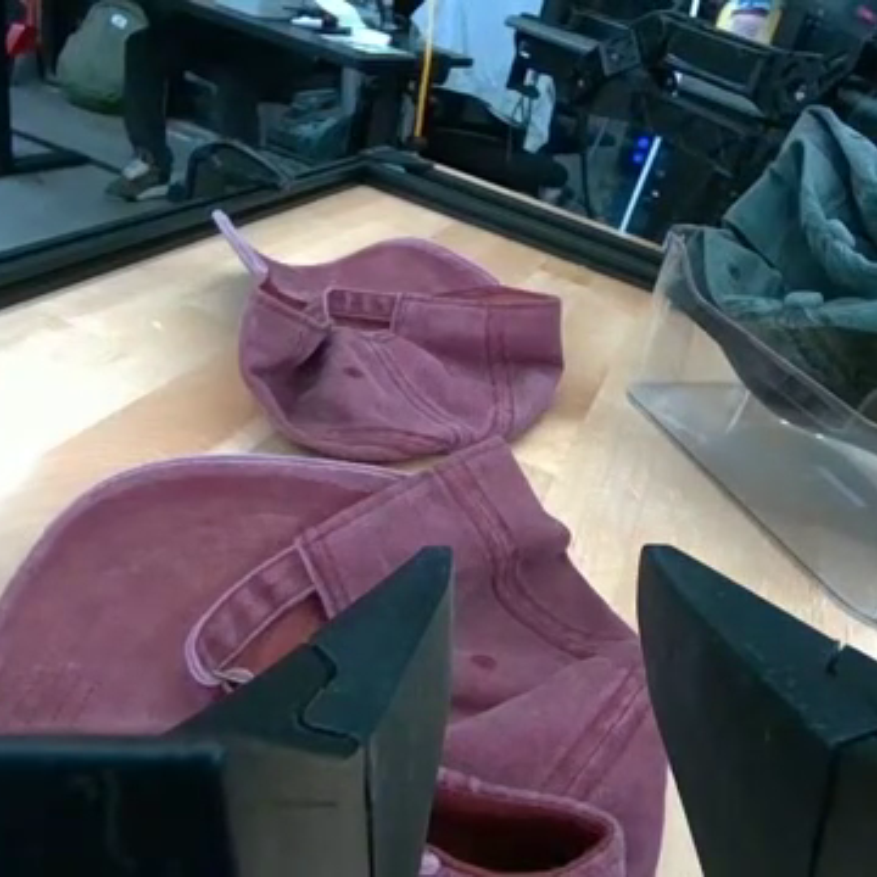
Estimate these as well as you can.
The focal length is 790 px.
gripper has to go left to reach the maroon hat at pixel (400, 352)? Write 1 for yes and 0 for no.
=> 1
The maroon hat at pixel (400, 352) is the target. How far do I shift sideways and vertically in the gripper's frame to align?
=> 0.055 m left, 0.044 m down
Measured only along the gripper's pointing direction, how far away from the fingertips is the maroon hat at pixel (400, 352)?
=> ~0.330 m
